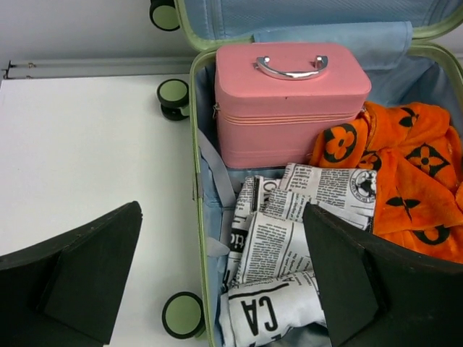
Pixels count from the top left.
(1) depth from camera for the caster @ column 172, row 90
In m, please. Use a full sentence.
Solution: The camera is separated from the caster @ column 172, row 90 by 0.469 metres.
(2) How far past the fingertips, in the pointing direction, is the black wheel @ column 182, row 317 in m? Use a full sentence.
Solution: The axial distance from the jaws to the black wheel @ column 182, row 317 is 0.009 metres.
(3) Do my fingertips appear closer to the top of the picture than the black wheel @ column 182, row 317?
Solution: Yes.
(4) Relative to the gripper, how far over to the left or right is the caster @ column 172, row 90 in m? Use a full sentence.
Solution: Seen from the wrist camera, the caster @ column 172, row 90 is offset from the fingertips by 0.093 metres to the left.
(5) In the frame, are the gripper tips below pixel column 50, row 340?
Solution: No.
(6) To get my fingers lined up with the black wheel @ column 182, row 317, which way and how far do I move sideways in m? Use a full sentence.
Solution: Seen from the wrist camera, the black wheel @ column 182, row 317 is offset from the fingertips by 0.058 metres to the left.
